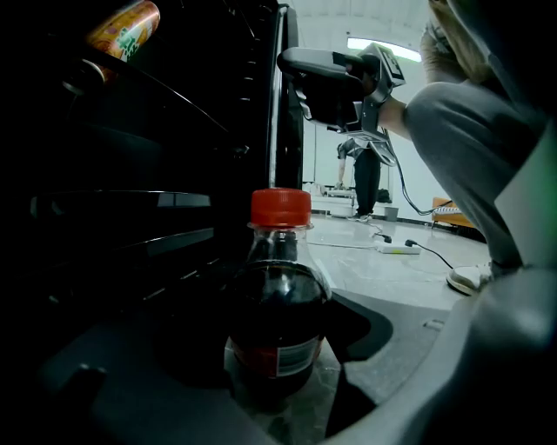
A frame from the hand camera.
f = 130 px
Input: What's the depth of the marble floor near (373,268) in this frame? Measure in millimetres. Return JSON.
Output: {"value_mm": 308}
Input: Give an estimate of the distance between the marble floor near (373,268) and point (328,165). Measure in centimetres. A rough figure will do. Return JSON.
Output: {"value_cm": 315}
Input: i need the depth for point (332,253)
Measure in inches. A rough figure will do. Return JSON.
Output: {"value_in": 17}
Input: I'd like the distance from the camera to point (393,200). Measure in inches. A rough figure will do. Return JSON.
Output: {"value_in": 90}
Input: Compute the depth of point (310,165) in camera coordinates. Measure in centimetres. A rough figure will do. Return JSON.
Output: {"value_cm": 301}
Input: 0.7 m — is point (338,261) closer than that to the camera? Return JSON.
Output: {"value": true}
